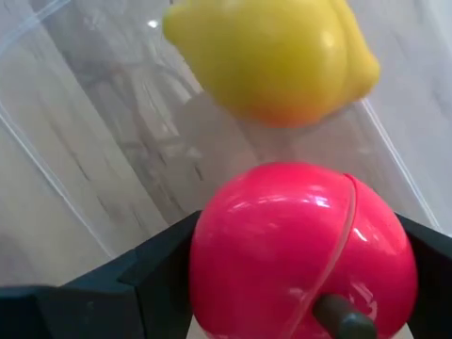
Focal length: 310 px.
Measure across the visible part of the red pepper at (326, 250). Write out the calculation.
Real size ≈ 5.3 cm
Opposite edges: (190, 250), (411, 250)
Size in the image = 411 - 190 = 221 px
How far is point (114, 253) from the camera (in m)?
0.12
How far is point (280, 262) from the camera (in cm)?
6.4
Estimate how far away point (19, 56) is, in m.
0.11
